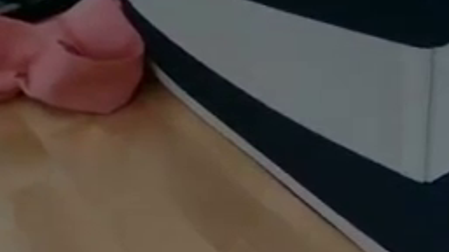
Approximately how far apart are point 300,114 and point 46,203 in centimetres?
19.8

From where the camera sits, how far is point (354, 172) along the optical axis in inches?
10.73

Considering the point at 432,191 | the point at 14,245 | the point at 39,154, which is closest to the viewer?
the point at 432,191

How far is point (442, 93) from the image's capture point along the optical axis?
0.21 metres

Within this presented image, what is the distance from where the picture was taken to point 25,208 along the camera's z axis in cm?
39.8

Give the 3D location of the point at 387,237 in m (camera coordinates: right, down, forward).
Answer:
(0.082, 0.056, 0.277)

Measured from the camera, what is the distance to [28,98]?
1.731ft

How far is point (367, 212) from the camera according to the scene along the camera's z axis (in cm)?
28.1

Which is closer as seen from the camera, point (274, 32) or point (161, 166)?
point (274, 32)

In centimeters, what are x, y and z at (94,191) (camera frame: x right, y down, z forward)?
(-8.6, 4.5, 40.2)

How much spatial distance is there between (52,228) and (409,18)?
0.893ft

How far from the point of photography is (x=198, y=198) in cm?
37.7

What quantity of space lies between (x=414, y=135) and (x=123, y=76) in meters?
0.31

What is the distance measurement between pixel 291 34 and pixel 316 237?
5.07 inches

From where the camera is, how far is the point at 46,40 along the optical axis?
515mm

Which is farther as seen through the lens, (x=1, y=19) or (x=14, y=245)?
(x=1, y=19)

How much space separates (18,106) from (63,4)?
20.4 centimetres

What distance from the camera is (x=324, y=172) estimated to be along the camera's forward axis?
0.30 metres

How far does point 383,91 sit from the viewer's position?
222mm

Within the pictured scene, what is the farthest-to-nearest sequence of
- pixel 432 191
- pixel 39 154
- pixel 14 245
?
pixel 39 154 → pixel 14 245 → pixel 432 191

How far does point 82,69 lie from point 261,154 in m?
0.17

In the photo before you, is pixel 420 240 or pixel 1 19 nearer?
pixel 420 240

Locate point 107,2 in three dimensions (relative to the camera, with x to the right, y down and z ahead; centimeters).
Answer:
(-9.4, -10.0, 50.2)
